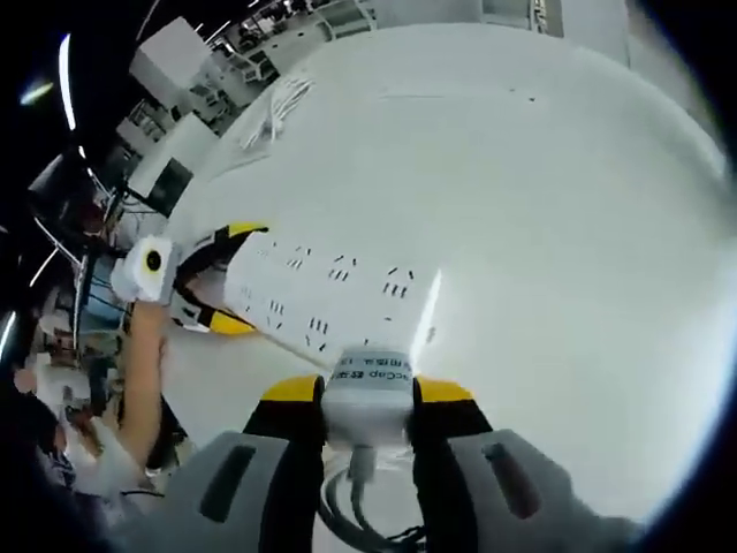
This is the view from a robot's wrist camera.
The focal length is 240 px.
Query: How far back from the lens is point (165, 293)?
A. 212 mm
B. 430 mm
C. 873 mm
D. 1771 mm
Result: A. 212 mm
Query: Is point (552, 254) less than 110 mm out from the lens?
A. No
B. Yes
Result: A. No
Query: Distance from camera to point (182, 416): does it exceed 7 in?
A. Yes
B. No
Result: A. Yes
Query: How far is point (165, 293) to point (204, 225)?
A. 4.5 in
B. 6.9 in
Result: B. 6.9 in
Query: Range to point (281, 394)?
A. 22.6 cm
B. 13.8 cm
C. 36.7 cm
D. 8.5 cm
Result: D. 8.5 cm
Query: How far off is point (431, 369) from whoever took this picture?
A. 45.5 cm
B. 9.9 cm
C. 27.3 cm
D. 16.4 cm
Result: D. 16.4 cm
